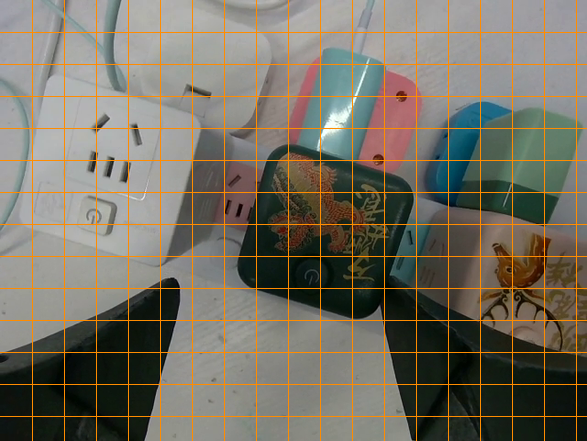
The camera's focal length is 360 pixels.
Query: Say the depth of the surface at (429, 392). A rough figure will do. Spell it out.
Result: Ten centimetres
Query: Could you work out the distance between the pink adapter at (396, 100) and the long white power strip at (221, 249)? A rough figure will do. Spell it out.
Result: Thirteen centimetres
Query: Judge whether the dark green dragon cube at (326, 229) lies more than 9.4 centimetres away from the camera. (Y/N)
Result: Y
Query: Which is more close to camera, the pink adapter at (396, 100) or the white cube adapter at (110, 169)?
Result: The white cube adapter
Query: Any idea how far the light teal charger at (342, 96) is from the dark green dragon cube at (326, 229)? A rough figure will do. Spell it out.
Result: Five centimetres
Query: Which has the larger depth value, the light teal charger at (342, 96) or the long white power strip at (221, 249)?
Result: The long white power strip
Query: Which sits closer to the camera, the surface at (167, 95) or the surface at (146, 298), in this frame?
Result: The surface at (146, 298)
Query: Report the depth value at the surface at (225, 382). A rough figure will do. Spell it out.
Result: Twenty-four centimetres
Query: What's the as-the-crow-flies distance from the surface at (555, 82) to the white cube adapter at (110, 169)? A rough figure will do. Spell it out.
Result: Twenty-four centimetres
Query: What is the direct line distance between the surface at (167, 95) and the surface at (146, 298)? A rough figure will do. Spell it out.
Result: Fourteen centimetres
